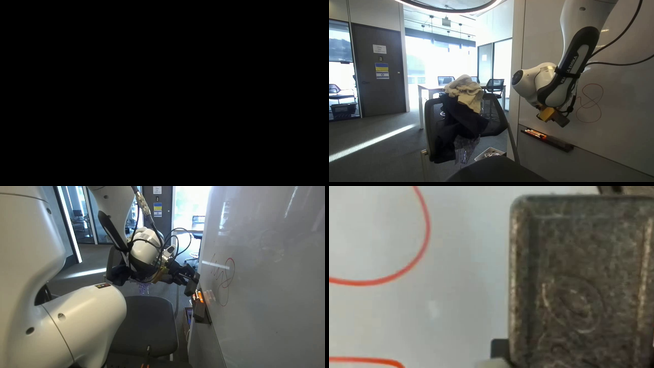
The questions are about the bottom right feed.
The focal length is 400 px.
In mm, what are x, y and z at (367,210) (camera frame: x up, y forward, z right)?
(37, 231, -70)

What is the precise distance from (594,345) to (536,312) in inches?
0.90

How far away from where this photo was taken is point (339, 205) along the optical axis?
22.5 cm

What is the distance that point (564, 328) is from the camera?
13.6 centimetres

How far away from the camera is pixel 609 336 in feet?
0.445

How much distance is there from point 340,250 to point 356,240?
10 millimetres

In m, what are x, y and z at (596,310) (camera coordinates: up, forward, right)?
(-0.011, 0.135, 0.035)

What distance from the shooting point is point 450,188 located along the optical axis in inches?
10.14

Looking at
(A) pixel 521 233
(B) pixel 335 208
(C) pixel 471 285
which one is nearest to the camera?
(A) pixel 521 233

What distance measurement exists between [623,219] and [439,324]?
0.463 feet

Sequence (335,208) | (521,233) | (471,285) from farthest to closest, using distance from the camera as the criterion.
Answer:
(471,285) > (335,208) > (521,233)

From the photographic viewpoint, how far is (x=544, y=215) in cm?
13.2

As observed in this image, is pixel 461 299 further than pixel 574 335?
Yes

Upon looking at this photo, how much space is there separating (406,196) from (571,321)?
0.481ft

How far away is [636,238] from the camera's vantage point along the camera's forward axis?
132mm

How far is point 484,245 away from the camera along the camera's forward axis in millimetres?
264

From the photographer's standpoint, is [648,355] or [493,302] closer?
[648,355]

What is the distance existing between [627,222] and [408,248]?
142 mm

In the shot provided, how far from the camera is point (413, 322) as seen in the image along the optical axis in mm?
235

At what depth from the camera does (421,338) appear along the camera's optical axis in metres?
0.236

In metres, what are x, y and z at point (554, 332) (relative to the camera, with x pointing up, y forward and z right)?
(-0.019, 0.136, 0.022)

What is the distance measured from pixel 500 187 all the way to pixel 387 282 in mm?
100

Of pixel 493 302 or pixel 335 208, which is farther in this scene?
pixel 493 302
